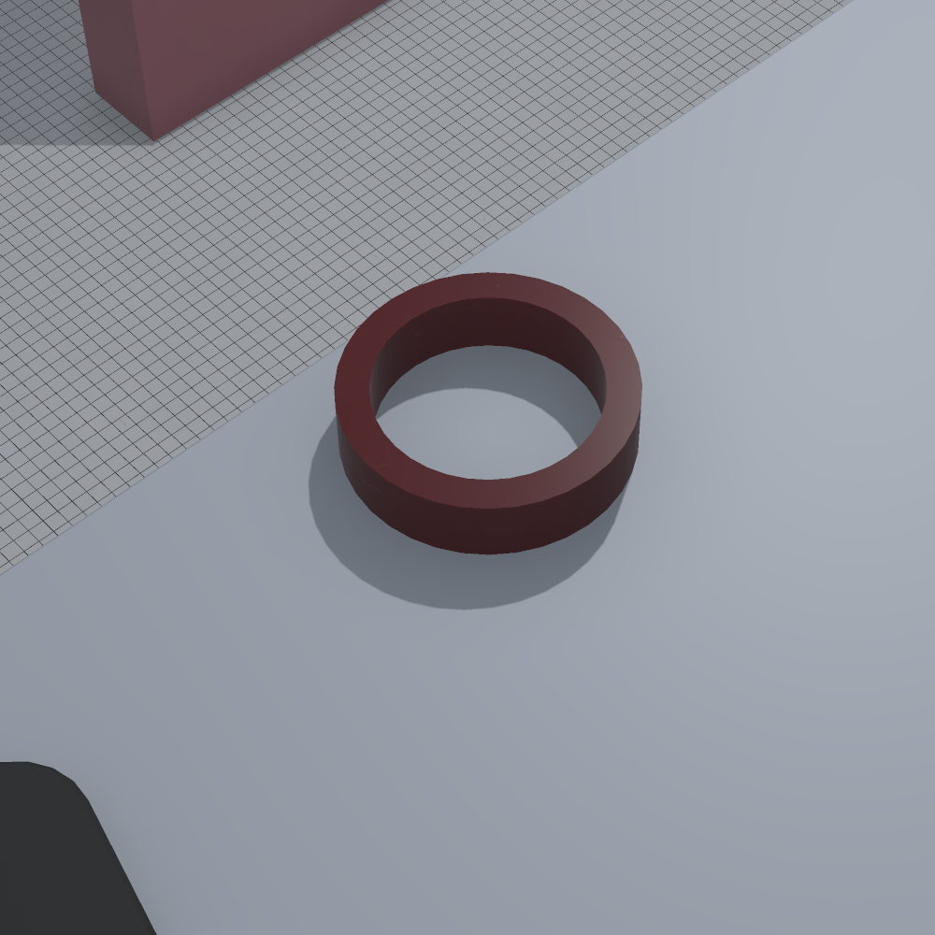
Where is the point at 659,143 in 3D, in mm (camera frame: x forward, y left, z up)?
(863, -70, 117)

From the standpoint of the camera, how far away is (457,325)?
31.29 inches

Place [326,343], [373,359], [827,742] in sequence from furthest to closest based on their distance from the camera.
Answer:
[326,343], [373,359], [827,742]

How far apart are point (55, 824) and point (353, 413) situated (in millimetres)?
162

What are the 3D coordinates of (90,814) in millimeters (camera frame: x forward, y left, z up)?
(684, 108, -100)

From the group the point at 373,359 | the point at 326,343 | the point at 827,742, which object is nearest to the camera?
the point at 827,742

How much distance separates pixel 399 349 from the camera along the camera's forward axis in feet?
2.578

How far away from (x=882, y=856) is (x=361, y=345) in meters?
0.234

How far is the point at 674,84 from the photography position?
1782mm

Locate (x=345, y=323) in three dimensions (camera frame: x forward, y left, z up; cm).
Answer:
(164.0, 8.4, 9.9)

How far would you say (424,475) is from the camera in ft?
2.429

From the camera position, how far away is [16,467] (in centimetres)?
156.6

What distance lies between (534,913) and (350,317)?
1002 mm

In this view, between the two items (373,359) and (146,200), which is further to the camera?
(146,200)

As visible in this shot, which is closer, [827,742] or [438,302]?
[827,742]

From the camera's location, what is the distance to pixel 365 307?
1.649m

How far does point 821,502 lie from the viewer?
29.99 inches

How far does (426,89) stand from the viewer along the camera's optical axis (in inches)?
70.20

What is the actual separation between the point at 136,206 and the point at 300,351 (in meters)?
0.186

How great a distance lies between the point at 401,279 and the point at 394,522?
0.922 m

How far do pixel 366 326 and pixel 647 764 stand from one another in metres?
0.176

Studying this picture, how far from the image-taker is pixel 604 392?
772mm

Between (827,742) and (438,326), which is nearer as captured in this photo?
(827,742)
